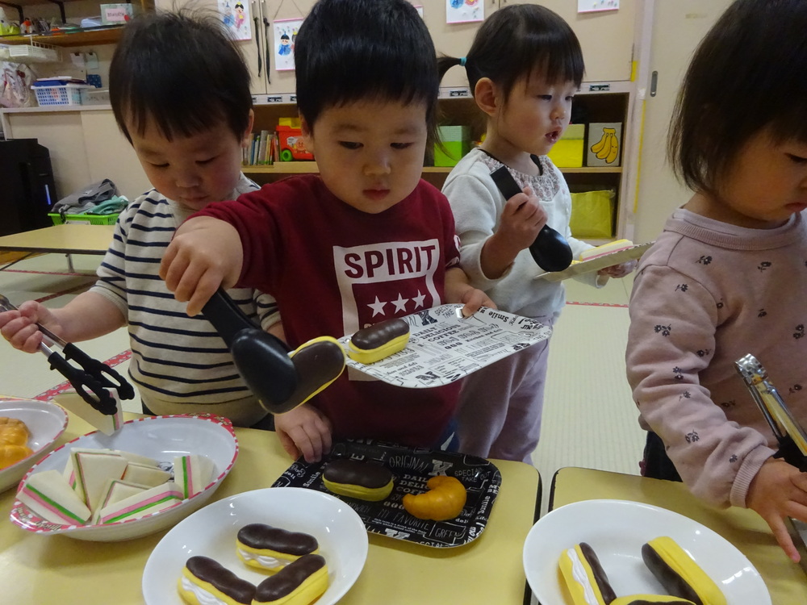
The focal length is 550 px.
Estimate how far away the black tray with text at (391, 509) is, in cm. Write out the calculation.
Edges: (287, 468), (491, 513)
Actual span ≈ 20.1 cm
Span in the image = √((491 - 287)² + (513 - 468)²) = 209 px
Depth = focal length · actual span / span in the image = 550 · 20.1 / 209 = 52.9 cm
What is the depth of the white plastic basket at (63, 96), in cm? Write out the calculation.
Edges: (32, 90), (95, 88)
Actual span ≈ 38.4 cm
Span in the image = √((95 - 32)² + (90 - 88)²) = 63 px
Depth = focal length · actual span / span in the image = 550 · 38.4 / 63 = 335.2 cm
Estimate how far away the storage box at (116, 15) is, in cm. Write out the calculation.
Edges: (100, 14), (133, 13)
Actual span ≈ 18.8 cm
Span in the image = √((133 - 100)² + (14 - 13)²) = 33 px
Depth = focal length · actual span / span in the image = 550 · 18.8 / 33 = 313.3 cm
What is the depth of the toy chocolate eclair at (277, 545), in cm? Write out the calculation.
Edges: (237, 534), (317, 552)
Actual span ≈ 6.6 cm
Span in the image = √((317 - 237)² + (552 - 534)²) = 82 px
Depth = focal length · actual span / span in the image = 550 · 6.6 / 82 = 44.3 cm
